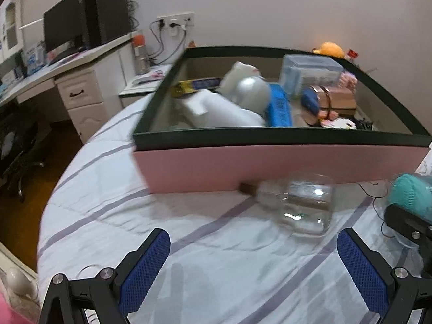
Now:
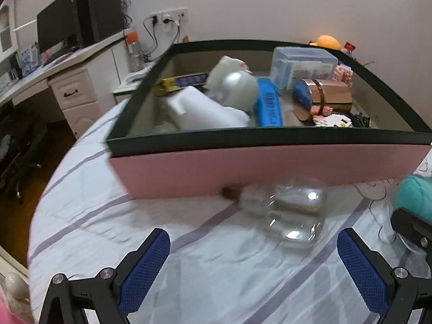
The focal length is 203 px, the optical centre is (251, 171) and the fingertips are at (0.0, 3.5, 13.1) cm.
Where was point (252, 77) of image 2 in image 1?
[265, 83]
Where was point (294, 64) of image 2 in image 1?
[302, 71]
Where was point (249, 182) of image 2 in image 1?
[263, 178]
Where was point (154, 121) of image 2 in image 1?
[170, 120]
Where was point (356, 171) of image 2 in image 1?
[360, 170]
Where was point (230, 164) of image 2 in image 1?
[248, 160]
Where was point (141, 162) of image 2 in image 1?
[162, 157]
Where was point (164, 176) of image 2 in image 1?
[185, 170]
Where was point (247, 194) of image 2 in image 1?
[264, 188]
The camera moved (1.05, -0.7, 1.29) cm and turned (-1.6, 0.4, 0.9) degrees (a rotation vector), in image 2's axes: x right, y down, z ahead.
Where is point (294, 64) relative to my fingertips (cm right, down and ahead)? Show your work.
Same point in image 1: (302, 71)
Lens distortion: too large to triangulate
Estimated depth ≈ 21.3 cm
Right of the camera ≈ 5.1 cm
Down from the camera ≈ -12.7 cm
From the fingertips = (right, down, depth) - fingertips = (5.1, -12.7, 21.3) - (0.0, 3.5, 13.1) = (5.1, -16.2, 8.2) cm
Between the fingers? no
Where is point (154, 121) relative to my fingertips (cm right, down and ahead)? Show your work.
Same point in image 1: (170, 120)
Lens distortion: too large to triangulate
Estimated depth ≈ 18.6 cm
Right of the camera ≈ -9.9 cm
Down from the camera ≈ -5.1 cm
From the fingertips = (right, down, depth) - fingertips = (-9.9, -5.1, 18.6) - (0.0, 3.5, 13.1) = (-9.9, -8.6, 5.5) cm
Between the fingers? no
